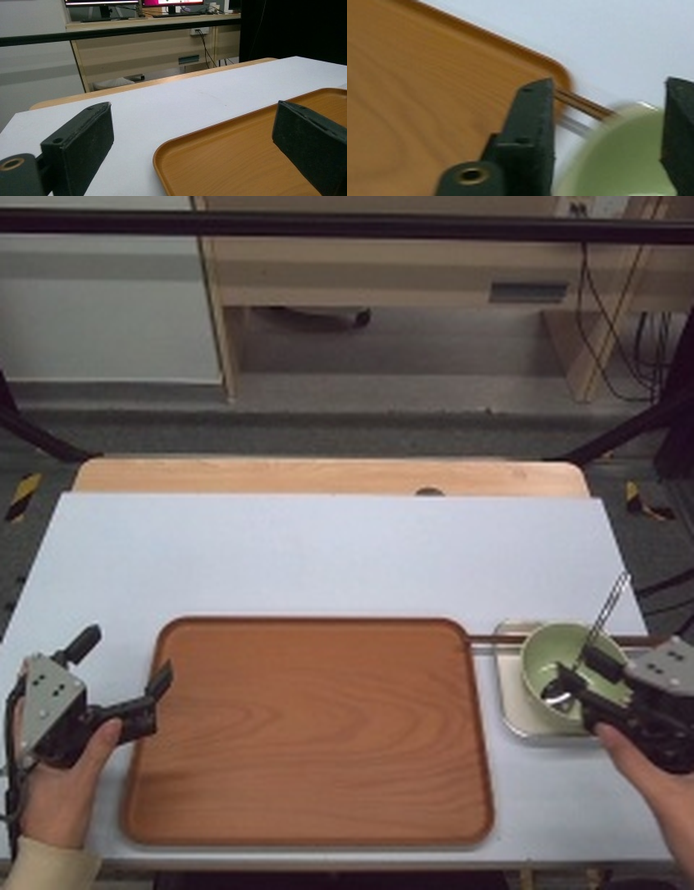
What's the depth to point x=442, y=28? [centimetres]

roughly 35.7 cm

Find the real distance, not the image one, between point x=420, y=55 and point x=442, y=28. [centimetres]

roughly 3.7 cm

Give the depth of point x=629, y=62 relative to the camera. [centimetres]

roughly 32.7 cm

